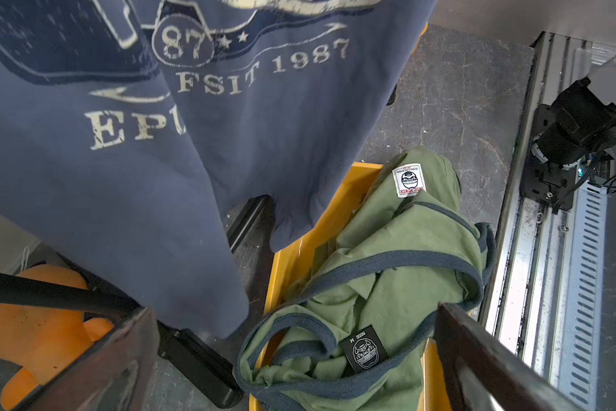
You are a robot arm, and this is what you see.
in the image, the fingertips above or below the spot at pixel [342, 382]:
above
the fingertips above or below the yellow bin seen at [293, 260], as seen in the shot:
below
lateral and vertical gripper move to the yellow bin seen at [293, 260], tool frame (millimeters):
left by 1; down by 245
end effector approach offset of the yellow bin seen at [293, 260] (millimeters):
277
